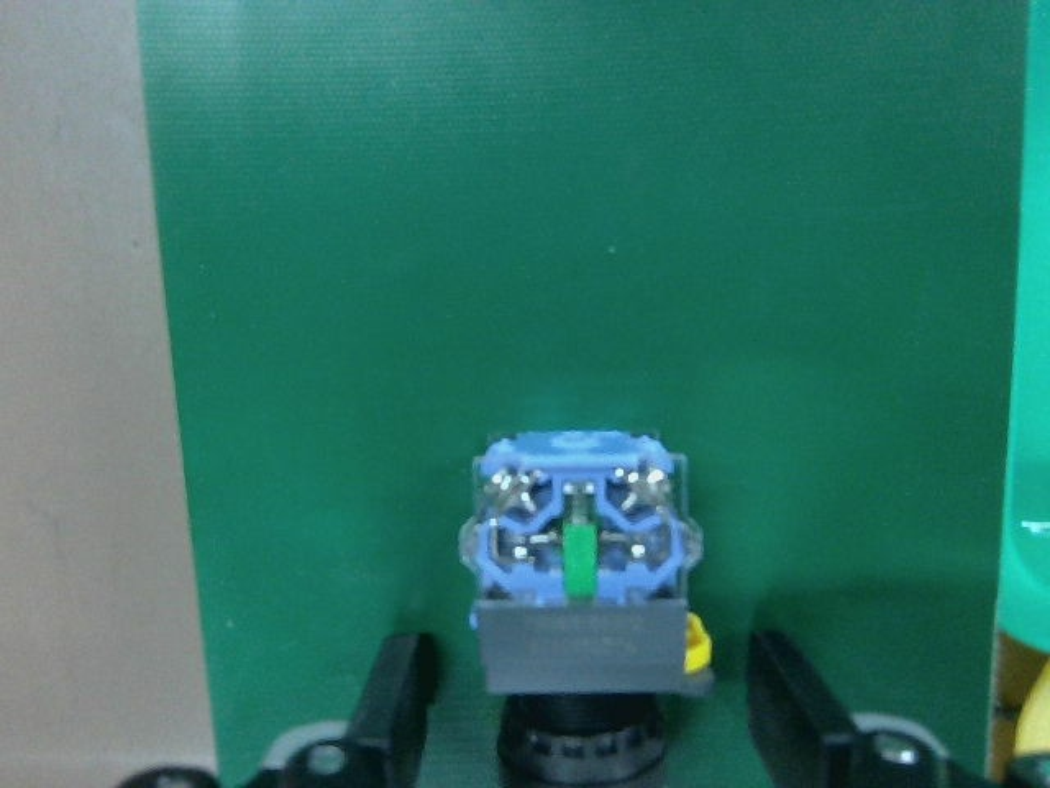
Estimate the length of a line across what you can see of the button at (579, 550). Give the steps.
Real size ≈ 1.2 cm
Opposite edges: (579, 524), (579, 598)
Apparent size = 598 - 524 = 74 px
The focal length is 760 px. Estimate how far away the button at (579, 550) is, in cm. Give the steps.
Distance from the camera = focal length * real size / apparent size = 760 * 1.2 / 74 = 12.3 cm
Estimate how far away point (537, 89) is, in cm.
12.8
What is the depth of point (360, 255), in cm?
13.2
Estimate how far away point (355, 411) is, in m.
0.136
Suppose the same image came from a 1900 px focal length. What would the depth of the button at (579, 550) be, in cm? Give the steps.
Distance from the camera = focal length * real size / apparent size = 1900 * 1.2 / 74 = 30.8 cm
